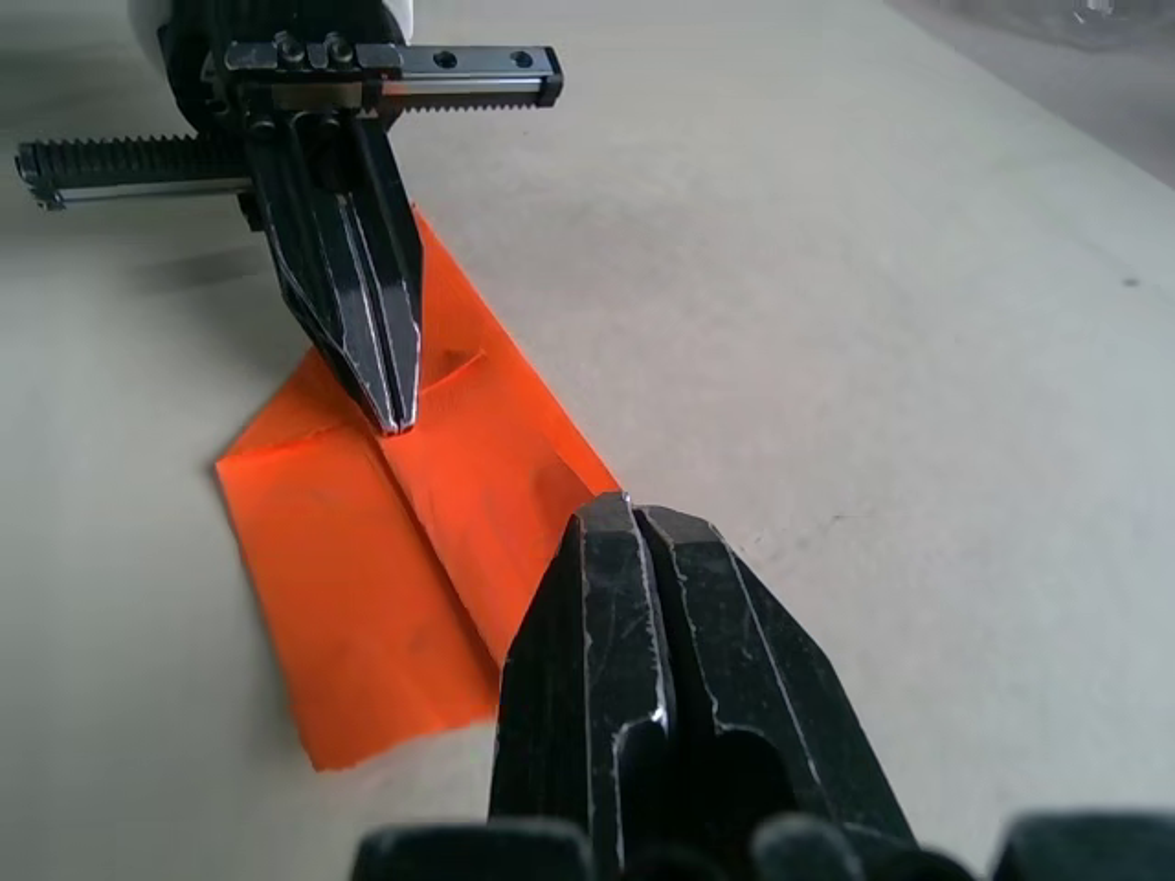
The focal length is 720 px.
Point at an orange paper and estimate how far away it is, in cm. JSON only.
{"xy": [397, 551], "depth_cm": 14.1}
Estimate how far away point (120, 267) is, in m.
0.182
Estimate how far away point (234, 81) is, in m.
0.145
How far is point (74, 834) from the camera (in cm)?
10.4
